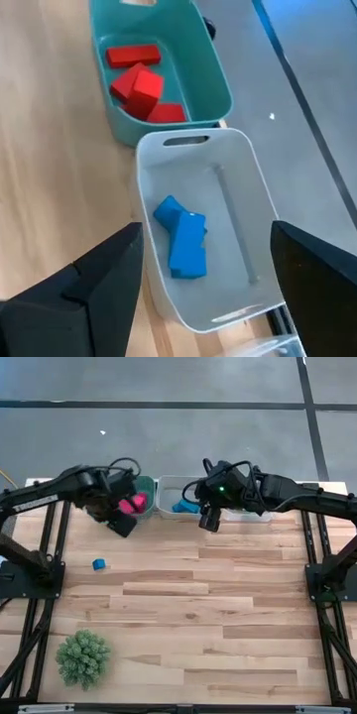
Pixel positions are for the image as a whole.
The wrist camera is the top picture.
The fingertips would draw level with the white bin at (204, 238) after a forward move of 22 cm.
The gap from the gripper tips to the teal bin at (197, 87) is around 37 cm.
